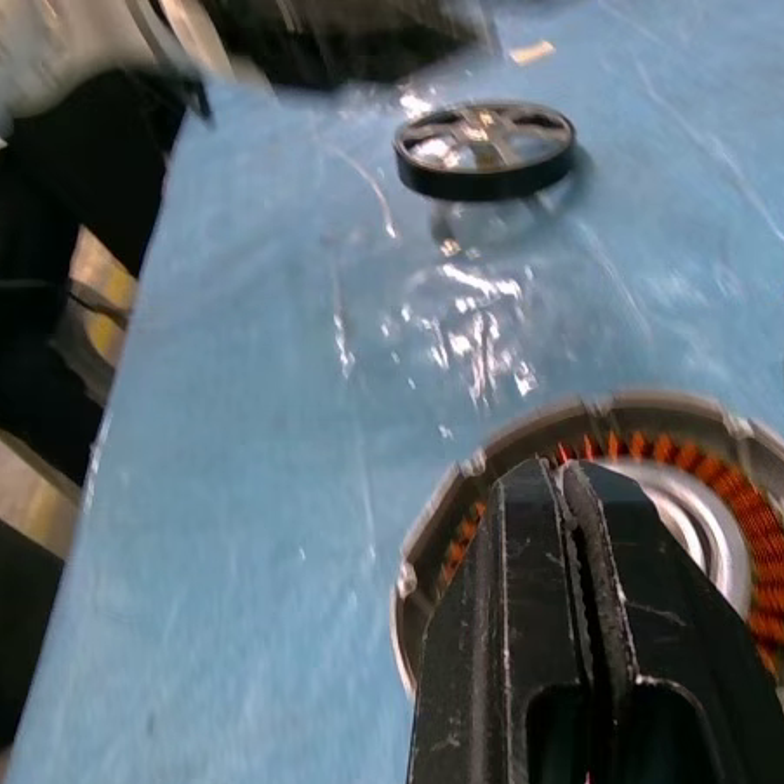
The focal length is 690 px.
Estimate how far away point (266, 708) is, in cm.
19.0
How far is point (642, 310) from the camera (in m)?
0.24
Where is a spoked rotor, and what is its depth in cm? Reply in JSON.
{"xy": [484, 146], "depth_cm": 31.4}
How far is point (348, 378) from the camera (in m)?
0.27
